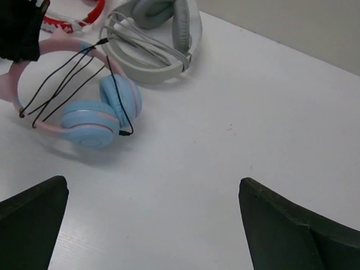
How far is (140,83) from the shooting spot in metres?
0.602

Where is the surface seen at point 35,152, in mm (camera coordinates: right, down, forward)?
(-243, 28, 489)

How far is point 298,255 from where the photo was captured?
8.5 centimetres

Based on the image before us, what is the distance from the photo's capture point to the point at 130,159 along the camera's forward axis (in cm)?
52.1

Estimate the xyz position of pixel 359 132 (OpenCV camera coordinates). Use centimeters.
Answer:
(38.9, -0.5, 67.2)

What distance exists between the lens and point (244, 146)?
0.587 m

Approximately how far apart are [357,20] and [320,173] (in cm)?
33.4

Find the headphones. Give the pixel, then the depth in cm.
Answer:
(86, 121), 42.9 cm

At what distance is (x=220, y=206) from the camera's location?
0.518m

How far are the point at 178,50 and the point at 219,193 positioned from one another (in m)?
0.292

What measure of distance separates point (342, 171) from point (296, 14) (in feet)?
1.162

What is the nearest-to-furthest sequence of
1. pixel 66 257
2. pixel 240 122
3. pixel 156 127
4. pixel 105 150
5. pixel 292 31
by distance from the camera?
pixel 66 257 → pixel 105 150 → pixel 156 127 → pixel 240 122 → pixel 292 31

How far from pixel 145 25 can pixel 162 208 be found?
1.294 feet

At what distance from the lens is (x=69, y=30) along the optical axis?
1.983ft

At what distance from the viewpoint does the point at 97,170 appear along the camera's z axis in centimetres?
49.8

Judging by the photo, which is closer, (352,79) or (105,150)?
(105,150)

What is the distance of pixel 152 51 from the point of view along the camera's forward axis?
61.5 cm

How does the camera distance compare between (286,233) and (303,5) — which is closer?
(286,233)
